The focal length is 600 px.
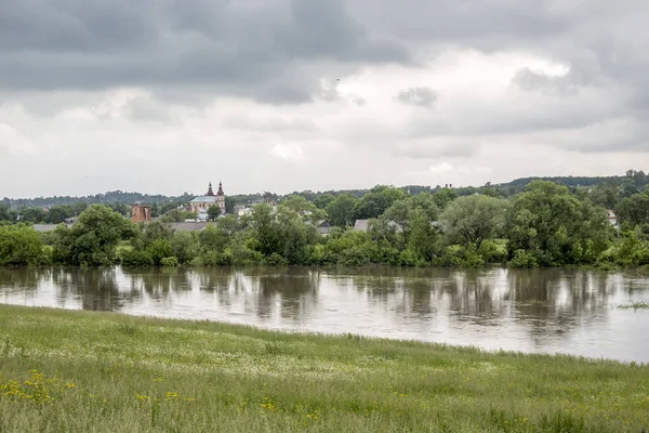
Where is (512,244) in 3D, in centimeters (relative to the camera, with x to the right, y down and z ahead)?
(2343, 344, 7500)

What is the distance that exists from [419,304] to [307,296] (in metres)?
9.97

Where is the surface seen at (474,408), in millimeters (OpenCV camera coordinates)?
(2791, 3578, 11195)

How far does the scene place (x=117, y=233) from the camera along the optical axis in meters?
78.3

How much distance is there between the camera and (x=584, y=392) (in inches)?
613

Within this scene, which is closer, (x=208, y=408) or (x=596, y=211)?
(x=208, y=408)

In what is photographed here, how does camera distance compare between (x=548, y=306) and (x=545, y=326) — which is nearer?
(x=545, y=326)

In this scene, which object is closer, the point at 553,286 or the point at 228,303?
the point at 228,303

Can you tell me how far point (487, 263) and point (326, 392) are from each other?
6786 centimetres

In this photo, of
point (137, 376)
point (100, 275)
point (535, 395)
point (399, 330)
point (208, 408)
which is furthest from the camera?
point (100, 275)

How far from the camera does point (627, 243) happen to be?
74125 mm

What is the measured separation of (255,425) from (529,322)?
101 feet

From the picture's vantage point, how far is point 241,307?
42.3 meters

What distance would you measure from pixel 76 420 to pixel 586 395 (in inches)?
476

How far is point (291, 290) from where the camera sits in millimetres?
53219

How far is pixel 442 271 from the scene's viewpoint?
70750 millimetres

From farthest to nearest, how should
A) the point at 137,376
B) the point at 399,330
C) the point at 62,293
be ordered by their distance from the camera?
the point at 62,293
the point at 399,330
the point at 137,376

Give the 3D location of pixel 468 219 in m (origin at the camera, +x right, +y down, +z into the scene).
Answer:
(18.33, 0.34, 76.25)

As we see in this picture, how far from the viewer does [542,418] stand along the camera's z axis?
10250 mm

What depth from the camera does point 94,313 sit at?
3353 centimetres

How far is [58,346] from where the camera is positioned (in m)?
19.0

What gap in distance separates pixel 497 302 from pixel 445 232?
111 ft

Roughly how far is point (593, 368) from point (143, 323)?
19.9 m
